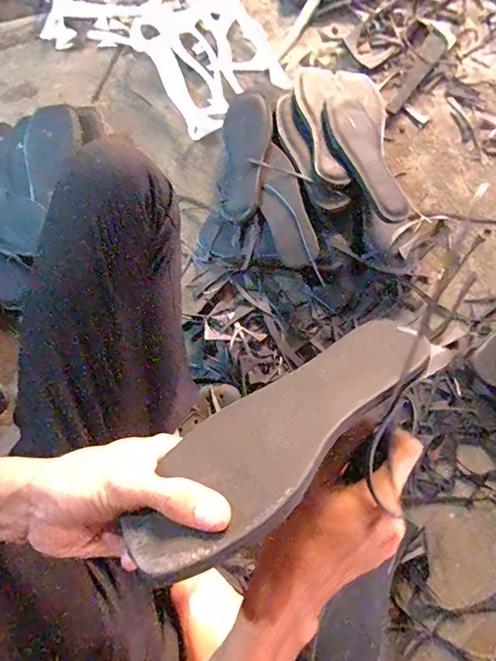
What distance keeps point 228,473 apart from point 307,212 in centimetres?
52.9

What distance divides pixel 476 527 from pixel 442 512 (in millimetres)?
49

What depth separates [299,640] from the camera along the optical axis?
0.29 m

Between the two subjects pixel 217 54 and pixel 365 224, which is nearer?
pixel 365 224

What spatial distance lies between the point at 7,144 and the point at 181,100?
1.067 feet

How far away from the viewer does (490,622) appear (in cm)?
58.2

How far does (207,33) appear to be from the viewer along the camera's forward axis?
2.802 feet

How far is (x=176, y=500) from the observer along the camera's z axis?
23.1 cm

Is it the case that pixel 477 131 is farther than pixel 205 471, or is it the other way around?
pixel 477 131

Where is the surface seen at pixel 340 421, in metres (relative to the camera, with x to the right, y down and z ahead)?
(0.062, 0.061, 0.279)

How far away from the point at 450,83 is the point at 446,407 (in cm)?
63.4

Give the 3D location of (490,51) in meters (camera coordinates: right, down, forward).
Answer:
(0.488, -0.561, 0.837)

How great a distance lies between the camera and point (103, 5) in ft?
2.90

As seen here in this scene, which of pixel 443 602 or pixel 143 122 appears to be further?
pixel 143 122

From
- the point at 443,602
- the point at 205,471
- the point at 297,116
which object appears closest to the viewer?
the point at 205,471

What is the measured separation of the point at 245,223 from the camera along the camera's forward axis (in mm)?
717

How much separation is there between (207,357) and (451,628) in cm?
51.8

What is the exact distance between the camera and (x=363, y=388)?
29.6cm

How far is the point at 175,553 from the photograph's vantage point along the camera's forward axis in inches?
8.78

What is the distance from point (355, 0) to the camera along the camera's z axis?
2.812 ft

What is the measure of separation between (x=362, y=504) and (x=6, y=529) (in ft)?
0.78

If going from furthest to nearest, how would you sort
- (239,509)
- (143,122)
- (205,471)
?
(143,122)
(205,471)
(239,509)

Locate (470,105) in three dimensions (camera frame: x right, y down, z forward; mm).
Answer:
(432, -437, 807)
